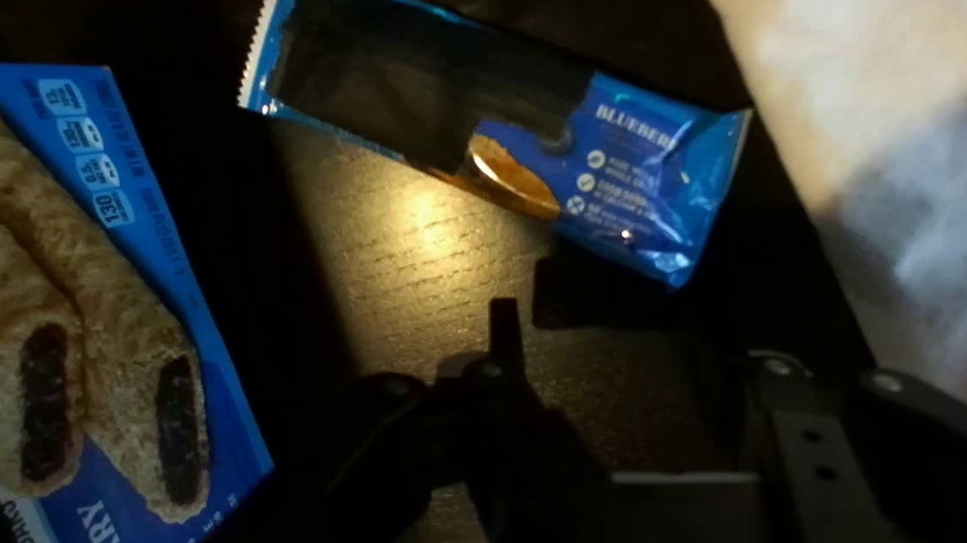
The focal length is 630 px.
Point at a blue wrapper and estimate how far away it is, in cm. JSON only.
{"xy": [623, 177], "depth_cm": 15.9}
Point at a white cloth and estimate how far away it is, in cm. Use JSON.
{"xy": [879, 32], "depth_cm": 13.9}
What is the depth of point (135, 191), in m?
0.196
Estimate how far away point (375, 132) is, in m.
0.178
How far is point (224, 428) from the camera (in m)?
0.207
